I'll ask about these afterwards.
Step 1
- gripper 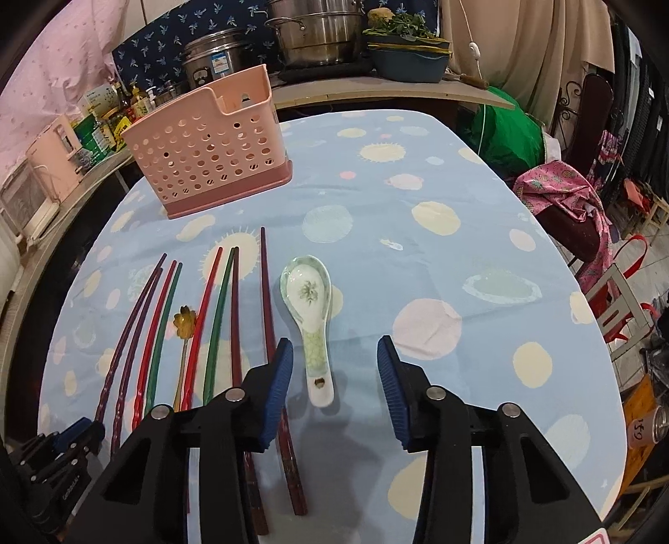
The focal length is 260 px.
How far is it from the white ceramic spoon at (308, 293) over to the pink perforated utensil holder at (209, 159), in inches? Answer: 7.9 inches
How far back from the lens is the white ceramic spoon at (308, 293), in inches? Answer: 7.5 inches
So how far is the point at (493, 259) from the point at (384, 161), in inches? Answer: 7.3 inches
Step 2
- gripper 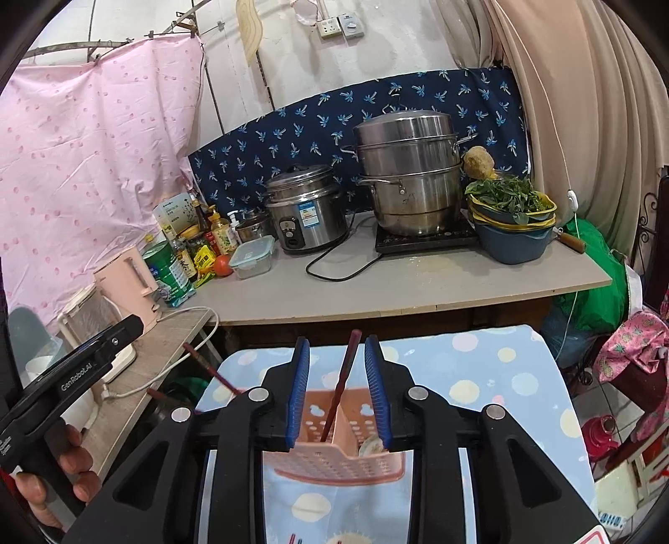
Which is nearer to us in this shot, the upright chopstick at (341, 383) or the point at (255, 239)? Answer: the upright chopstick at (341, 383)
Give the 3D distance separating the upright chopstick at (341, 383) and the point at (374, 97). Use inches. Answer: 36.9 inches
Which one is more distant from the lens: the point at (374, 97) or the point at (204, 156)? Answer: the point at (204, 156)
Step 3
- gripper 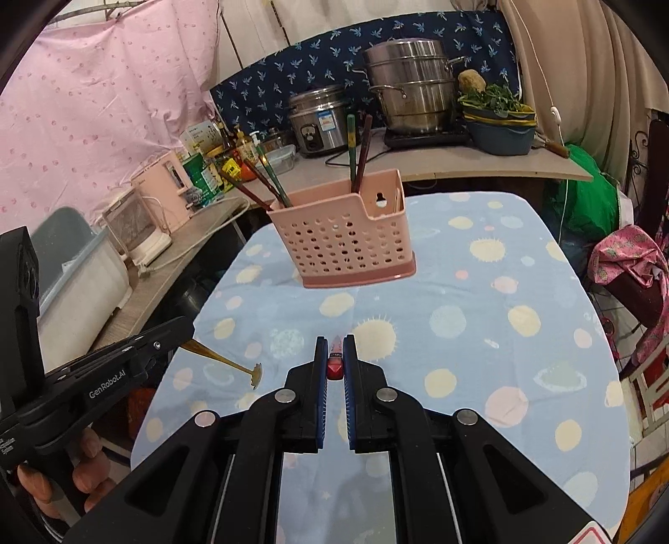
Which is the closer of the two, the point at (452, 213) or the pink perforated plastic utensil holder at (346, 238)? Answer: the pink perforated plastic utensil holder at (346, 238)
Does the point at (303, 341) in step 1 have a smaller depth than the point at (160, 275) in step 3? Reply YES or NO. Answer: YES
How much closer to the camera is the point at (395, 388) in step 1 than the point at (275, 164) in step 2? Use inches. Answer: 35.2 inches
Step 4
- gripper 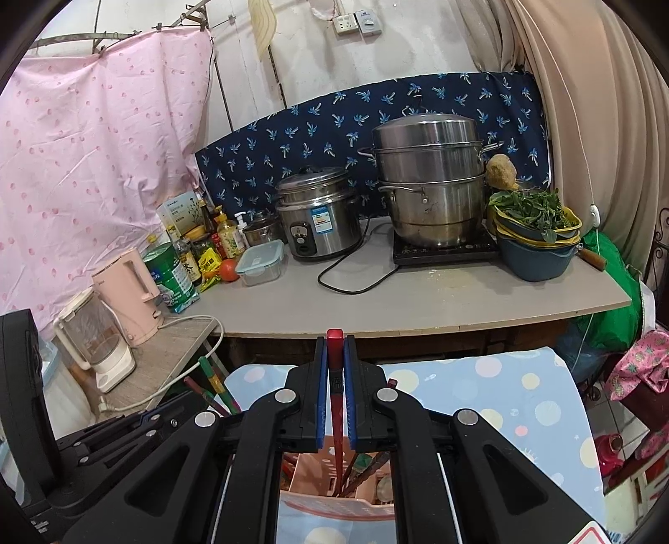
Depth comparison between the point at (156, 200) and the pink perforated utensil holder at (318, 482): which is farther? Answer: the point at (156, 200)
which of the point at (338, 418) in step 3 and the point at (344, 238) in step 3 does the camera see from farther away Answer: the point at (344, 238) in step 3
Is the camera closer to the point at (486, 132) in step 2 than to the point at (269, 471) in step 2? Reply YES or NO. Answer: NO
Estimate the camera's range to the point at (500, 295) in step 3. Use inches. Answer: 11.7 inches
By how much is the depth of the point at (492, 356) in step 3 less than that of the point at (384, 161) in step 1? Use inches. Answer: 2.1 inches
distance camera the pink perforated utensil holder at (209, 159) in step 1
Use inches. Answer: 9.7 inches
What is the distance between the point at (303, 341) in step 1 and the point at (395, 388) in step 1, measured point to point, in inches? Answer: 3.6 inches
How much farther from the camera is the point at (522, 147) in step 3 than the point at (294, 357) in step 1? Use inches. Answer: 14.0 inches
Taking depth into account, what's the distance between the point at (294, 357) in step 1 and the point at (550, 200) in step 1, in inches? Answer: 35.9 inches
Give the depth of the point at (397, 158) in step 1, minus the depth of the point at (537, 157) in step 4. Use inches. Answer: -11.6 inches
